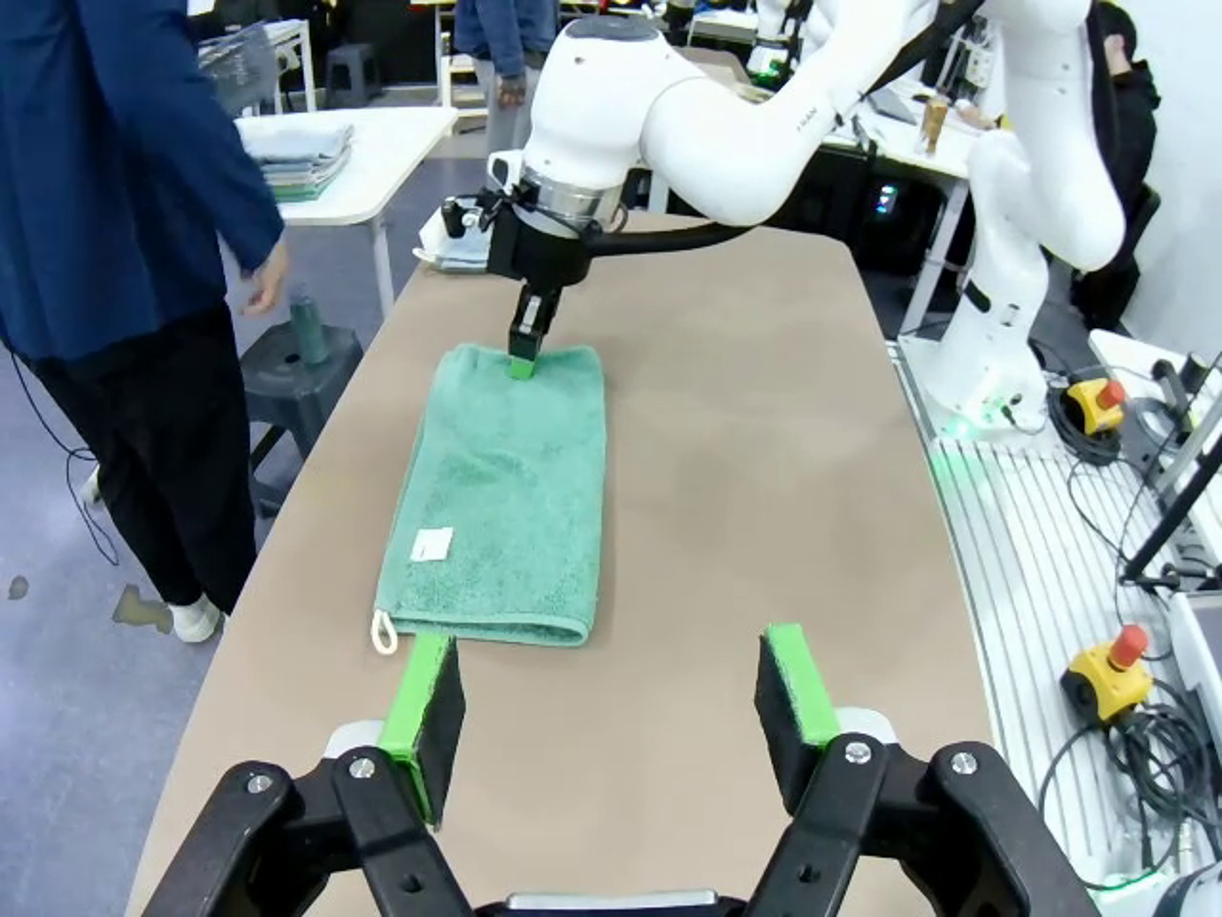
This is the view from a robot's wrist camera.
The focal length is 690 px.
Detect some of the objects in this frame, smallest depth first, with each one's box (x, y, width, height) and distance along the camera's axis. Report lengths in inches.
green towel: [376, 346, 229, 300], 22.2 in
folded towel stack: [242, 120, 111, 83], 38.9 in
white table: [1088, 331, 134, 229], 41.1 in
white table: [237, 107, 219, 208], 47.3 in
gray plastic stool: [241, 323, 122, 189], 53.6 in
green bottle: [290, 288, 38, 77], 54.4 in
brown cup: [920, 97, 29, 58], 65.9 in
white table: [859, 78, 122, 254], 70.1 in
gray plastic stool: [327, 44, 55, 65], 141.6 in

